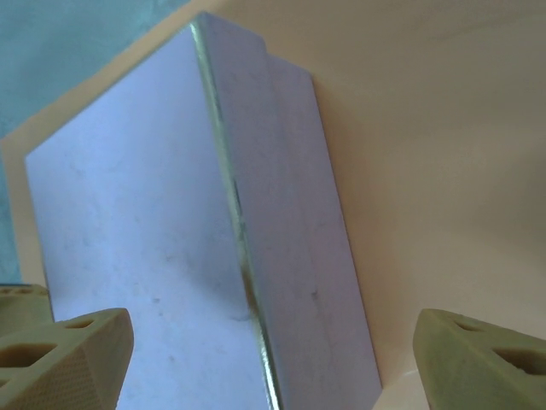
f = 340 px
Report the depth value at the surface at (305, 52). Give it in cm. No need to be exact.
15 cm
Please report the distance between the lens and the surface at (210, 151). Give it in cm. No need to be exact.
10 cm
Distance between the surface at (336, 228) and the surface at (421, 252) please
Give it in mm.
34 mm
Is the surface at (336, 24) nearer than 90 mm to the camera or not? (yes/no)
no
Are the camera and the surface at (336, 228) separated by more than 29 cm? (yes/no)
no
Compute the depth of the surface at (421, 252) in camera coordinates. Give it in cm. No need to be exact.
13 cm
